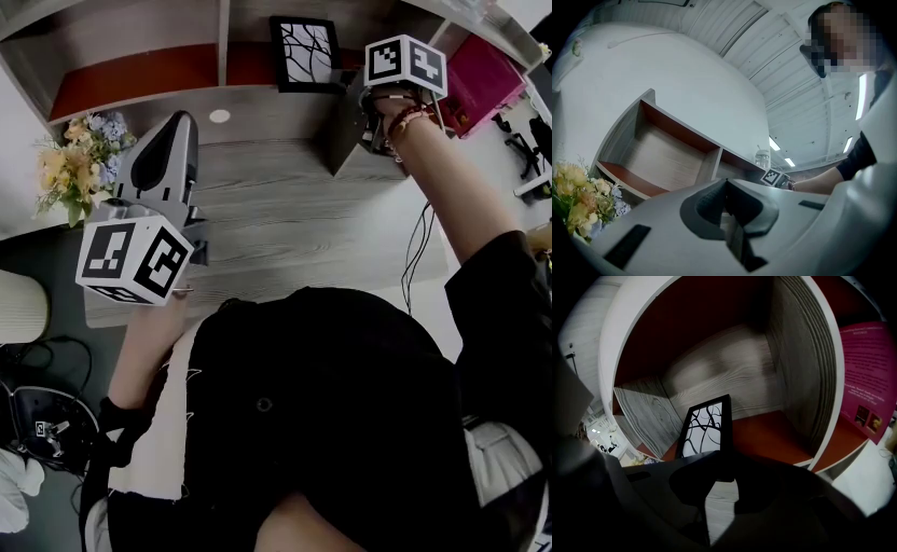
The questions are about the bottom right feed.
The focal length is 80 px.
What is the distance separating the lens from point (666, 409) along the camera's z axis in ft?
0.663

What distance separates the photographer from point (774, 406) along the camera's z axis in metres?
0.168

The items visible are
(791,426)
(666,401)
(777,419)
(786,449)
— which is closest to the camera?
(786,449)

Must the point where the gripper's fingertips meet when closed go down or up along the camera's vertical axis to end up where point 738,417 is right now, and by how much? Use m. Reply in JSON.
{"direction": "up", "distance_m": 0.040}

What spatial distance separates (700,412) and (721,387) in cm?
6.7

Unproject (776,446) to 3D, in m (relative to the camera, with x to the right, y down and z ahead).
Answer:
(0.073, 0.051, 0.101)

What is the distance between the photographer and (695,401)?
199 mm

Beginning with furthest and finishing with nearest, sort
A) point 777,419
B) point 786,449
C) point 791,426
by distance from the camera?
point 777,419, point 791,426, point 786,449

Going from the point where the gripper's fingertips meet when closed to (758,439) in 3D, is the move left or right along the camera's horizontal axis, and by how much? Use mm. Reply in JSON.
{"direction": "right", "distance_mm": 61}

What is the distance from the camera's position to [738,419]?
19.9 centimetres

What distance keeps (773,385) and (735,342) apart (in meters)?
0.112

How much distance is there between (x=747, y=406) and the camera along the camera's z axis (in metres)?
0.179

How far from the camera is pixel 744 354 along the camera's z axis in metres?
0.130

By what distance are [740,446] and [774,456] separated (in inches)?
2.17

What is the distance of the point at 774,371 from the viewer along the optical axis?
0.135 m

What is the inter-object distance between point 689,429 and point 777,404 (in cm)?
19.3

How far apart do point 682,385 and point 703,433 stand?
0.446ft

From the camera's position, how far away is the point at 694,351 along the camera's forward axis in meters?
0.140

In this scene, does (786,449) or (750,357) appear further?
(750,357)

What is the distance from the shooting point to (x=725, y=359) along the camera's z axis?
139 mm

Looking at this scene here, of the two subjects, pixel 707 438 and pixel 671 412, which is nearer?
pixel 707 438

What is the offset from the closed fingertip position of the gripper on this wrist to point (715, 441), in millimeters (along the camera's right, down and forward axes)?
(-9, -9, 12)

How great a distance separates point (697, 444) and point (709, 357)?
0.164 metres

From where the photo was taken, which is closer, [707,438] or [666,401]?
[707,438]

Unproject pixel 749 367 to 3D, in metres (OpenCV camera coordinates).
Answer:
(0.044, -0.087, 0.139)

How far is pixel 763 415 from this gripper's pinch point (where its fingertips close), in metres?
0.124

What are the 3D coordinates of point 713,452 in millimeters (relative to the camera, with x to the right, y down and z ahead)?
(-16, 53, 98)
